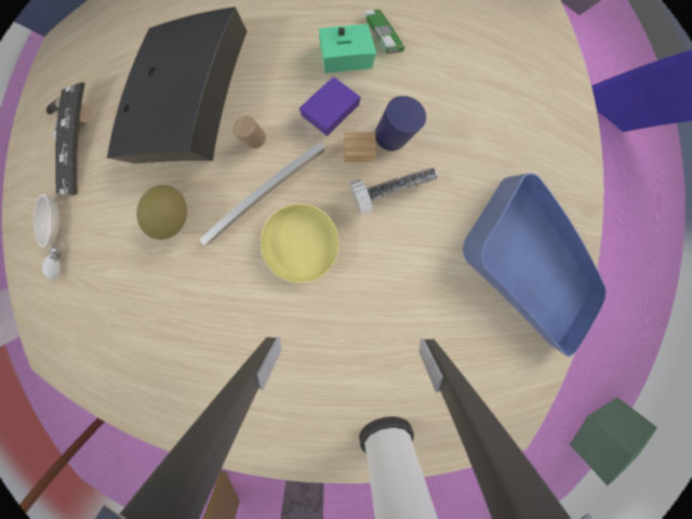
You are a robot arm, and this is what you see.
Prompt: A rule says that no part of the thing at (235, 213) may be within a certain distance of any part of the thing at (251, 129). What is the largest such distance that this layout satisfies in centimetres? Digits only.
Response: 4.4

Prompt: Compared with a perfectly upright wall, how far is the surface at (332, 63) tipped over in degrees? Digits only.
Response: 0

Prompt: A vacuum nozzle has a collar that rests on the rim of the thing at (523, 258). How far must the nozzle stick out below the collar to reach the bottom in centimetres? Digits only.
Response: 4.5

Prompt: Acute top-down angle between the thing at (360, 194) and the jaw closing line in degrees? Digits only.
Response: 20

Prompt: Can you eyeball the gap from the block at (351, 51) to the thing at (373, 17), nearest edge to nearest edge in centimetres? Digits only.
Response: 1.8

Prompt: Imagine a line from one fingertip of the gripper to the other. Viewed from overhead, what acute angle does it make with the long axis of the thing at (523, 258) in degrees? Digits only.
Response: 36

